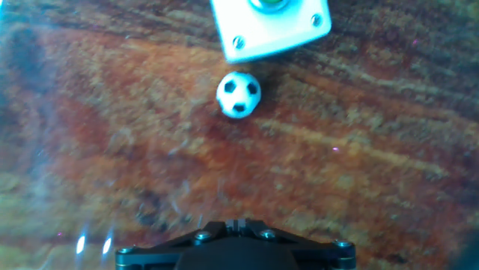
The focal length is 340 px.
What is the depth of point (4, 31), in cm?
27.4
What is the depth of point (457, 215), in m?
0.322
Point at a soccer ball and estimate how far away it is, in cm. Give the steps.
Pixel: (238, 92)
Edge pixels: (238, 72), (238, 118)
Apparent span = 118 - 72 = 46 px
Real span ≈ 3.6 cm
Distance from the camera = focal length · real span / apparent span = 340 · 3.6 / 46 = 26.6 cm
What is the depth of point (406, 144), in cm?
30.8
